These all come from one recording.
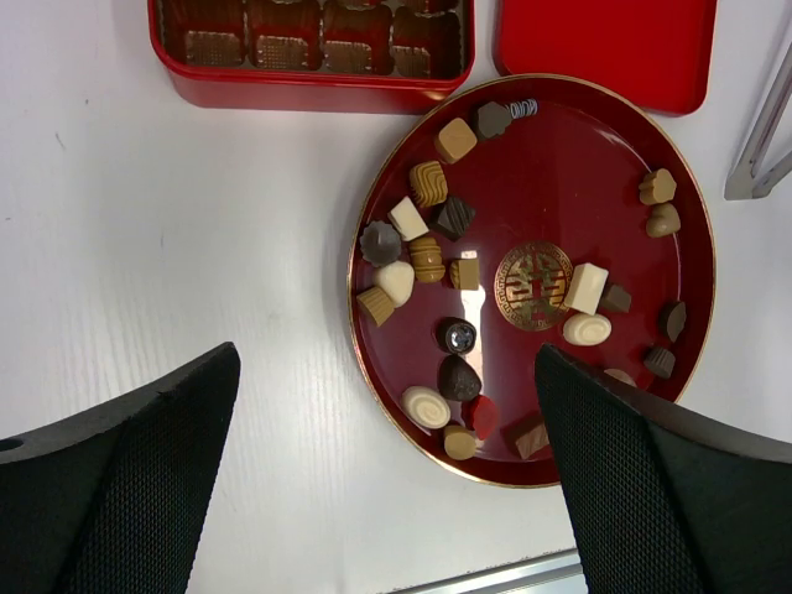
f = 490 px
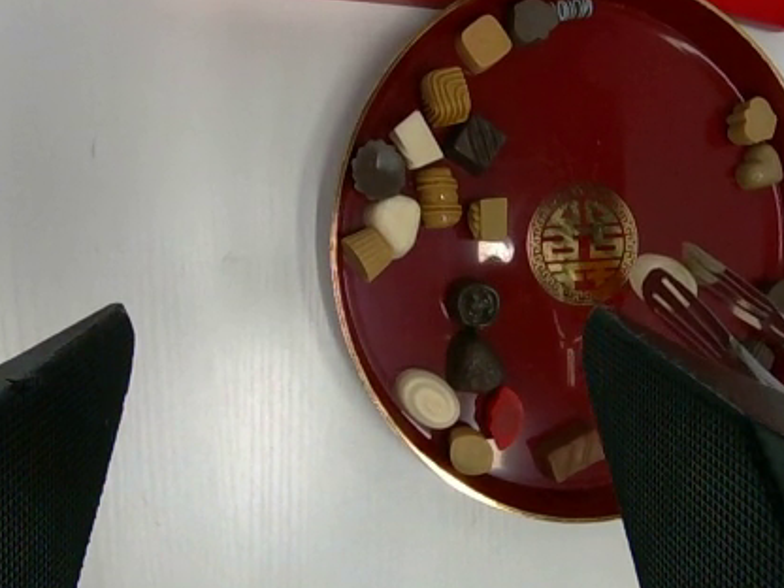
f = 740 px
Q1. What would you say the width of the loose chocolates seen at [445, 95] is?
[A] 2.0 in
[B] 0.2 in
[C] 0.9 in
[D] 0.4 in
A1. [C]

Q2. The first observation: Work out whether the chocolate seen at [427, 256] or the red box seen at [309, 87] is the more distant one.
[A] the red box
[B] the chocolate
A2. [B]

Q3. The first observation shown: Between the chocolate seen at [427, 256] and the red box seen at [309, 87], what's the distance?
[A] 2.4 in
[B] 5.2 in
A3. [B]

